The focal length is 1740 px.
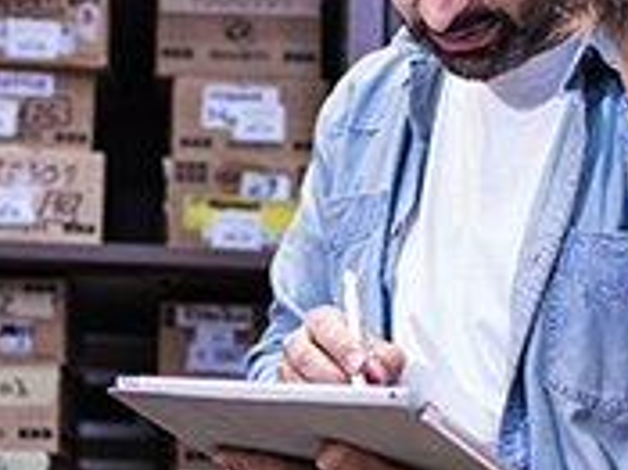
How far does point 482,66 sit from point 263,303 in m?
0.85

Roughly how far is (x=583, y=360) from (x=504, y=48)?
300mm

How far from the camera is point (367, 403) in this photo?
1.21m

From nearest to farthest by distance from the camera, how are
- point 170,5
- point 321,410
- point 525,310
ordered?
point 321,410 < point 525,310 < point 170,5

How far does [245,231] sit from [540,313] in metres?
0.76

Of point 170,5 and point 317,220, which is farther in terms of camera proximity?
point 170,5

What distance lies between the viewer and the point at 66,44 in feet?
7.51

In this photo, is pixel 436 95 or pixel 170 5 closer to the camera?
pixel 436 95

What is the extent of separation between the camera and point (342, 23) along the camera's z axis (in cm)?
232

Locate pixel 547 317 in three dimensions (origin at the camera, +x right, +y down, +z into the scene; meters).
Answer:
(0.21, 0.07, 1.58)

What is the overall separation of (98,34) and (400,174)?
2.23ft

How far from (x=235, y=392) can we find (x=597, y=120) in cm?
56

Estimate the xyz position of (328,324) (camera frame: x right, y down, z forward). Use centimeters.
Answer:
(1, 8, 152)

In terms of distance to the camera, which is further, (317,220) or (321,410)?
(317,220)

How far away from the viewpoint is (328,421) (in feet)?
4.26

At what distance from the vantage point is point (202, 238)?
2277 millimetres

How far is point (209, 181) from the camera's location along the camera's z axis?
7.54 feet

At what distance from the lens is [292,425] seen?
1.34 meters

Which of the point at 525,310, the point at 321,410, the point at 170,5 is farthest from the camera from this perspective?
the point at 170,5

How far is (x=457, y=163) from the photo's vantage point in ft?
5.67

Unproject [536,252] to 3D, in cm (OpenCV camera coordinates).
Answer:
(20, 2, 159)

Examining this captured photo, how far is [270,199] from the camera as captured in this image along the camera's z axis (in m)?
2.29

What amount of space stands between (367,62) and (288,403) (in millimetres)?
703
